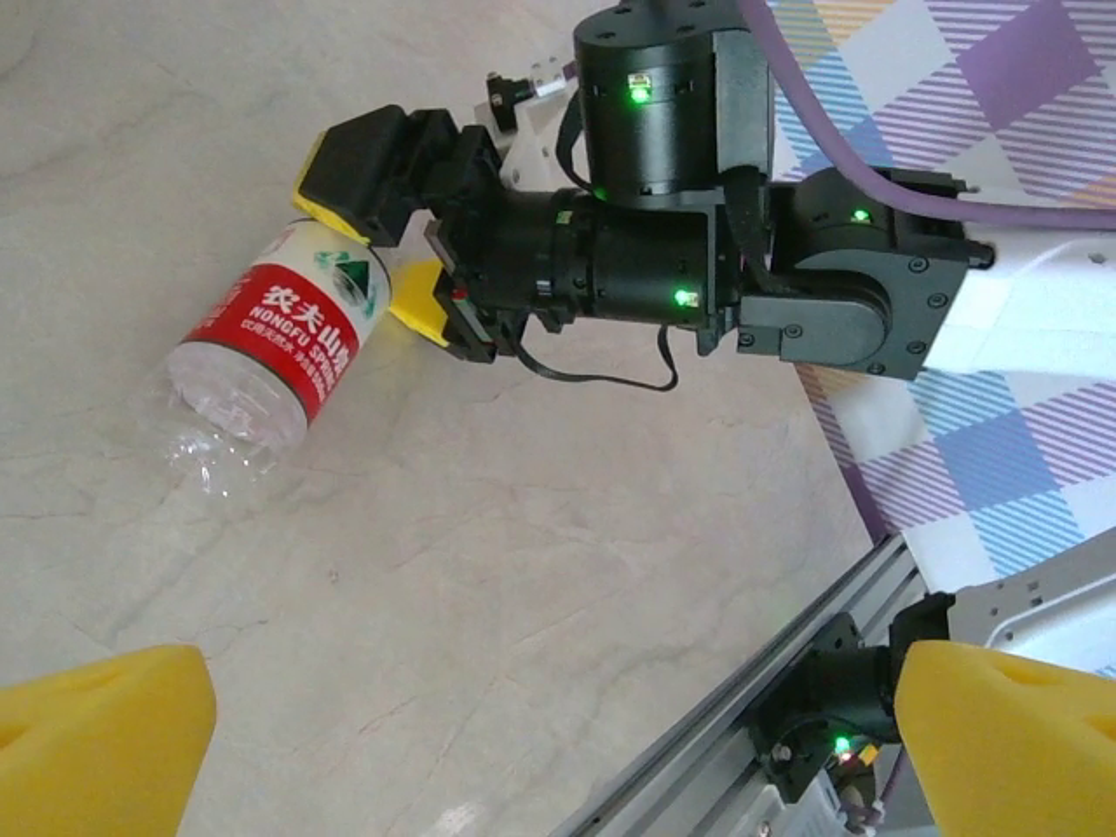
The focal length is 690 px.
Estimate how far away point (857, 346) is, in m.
0.257
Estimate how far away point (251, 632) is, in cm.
29.2
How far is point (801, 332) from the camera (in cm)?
26.0
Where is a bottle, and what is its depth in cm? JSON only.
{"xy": [231, 401], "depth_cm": 28.0}
